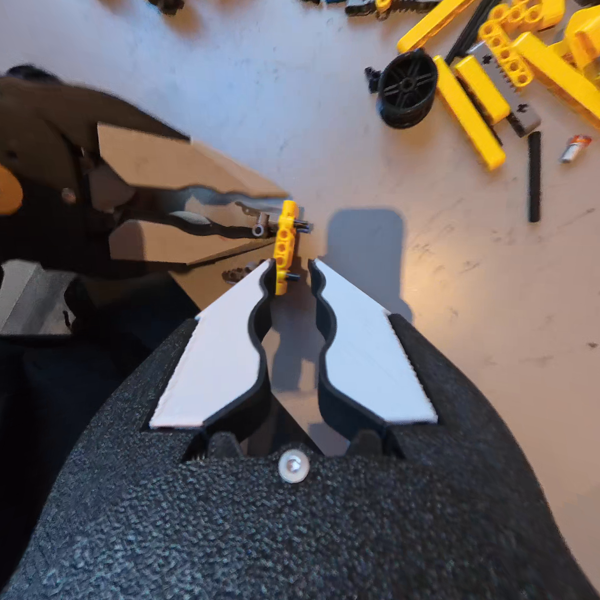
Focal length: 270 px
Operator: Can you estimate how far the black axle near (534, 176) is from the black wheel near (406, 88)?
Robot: 8.3 centimetres
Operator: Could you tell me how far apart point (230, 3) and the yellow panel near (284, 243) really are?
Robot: 18.1 centimetres
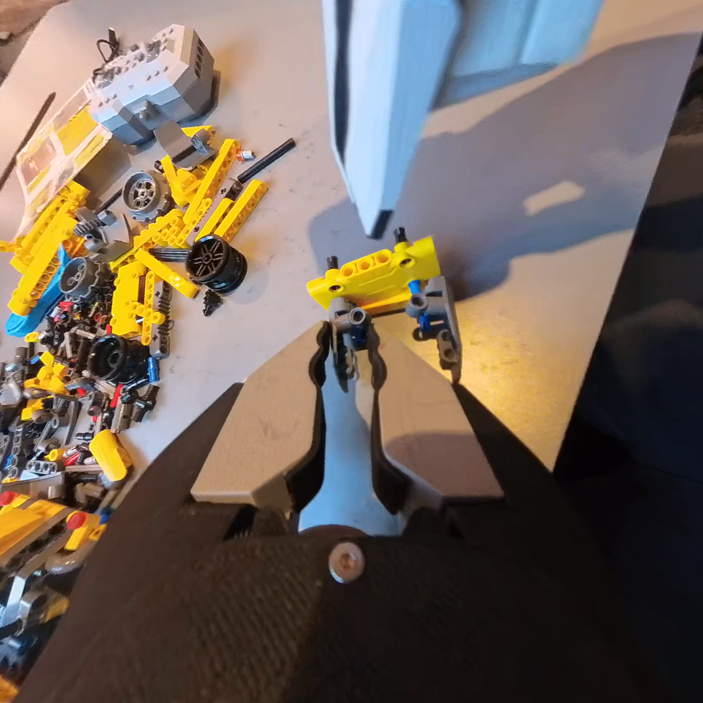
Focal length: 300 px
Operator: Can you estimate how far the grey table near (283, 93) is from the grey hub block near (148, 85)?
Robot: 10.2 centimetres
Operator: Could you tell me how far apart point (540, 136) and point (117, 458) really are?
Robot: 29.5 centimetres
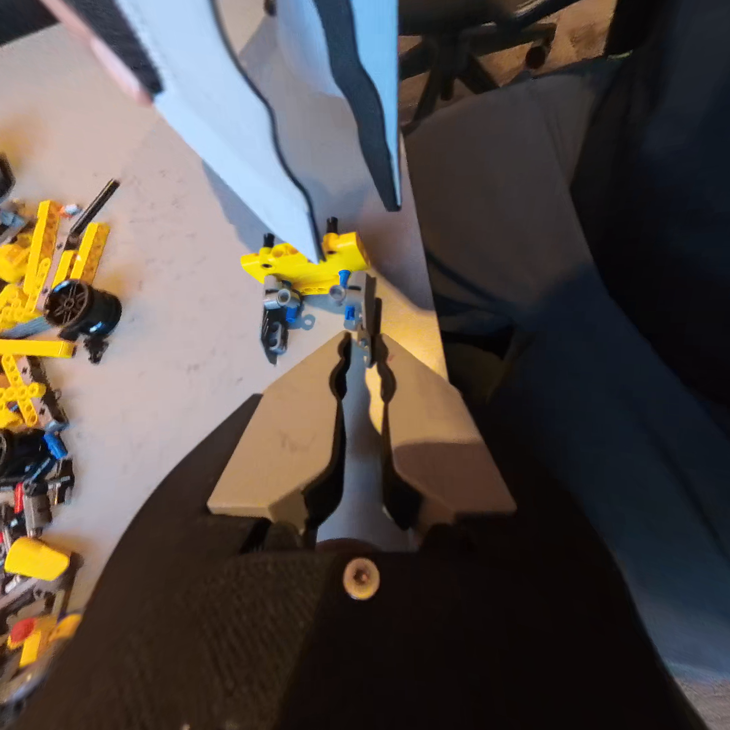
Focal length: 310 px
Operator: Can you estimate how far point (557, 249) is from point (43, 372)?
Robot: 36.6 centimetres
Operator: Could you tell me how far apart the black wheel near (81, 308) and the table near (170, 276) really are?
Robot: 4.9 centimetres
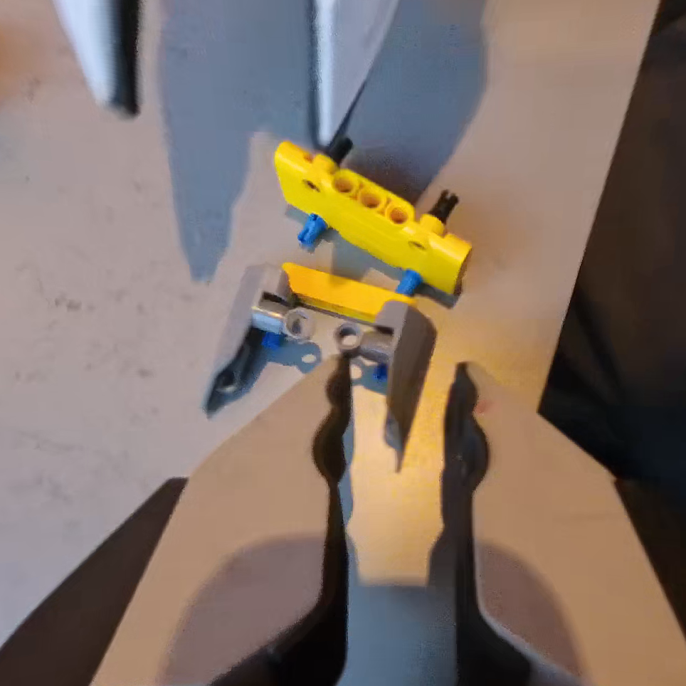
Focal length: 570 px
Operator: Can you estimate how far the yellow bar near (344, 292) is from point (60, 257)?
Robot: 8.4 centimetres
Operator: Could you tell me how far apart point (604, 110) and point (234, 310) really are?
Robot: 13.1 centimetres
